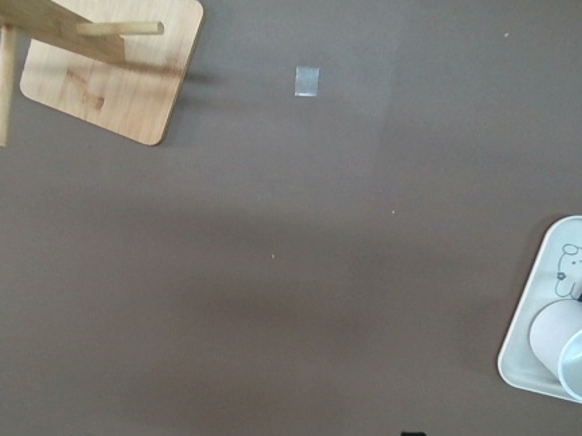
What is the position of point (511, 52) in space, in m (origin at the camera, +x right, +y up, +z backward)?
(0.235, 0.175, -0.563)

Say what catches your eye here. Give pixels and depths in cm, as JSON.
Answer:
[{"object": "rack", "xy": [120, 74], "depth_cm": 55.8}]

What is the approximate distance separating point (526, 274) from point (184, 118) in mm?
432

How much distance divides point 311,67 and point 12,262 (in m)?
0.412

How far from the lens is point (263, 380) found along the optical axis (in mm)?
628

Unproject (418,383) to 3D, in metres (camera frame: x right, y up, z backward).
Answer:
(0.158, -0.205, -0.629)

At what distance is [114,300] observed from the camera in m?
0.610

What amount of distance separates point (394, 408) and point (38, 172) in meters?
0.510

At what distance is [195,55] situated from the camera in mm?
563

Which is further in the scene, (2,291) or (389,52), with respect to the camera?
(2,291)

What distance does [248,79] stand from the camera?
56.7 cm

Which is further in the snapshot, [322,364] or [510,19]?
[322,364]

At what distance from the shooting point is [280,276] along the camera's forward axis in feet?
1.986

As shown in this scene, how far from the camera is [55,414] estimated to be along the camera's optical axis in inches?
25.05

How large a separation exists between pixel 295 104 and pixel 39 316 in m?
0.396

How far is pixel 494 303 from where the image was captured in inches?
24.12

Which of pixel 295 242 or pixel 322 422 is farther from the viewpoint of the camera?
pixel 322 422

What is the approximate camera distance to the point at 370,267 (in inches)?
23.77
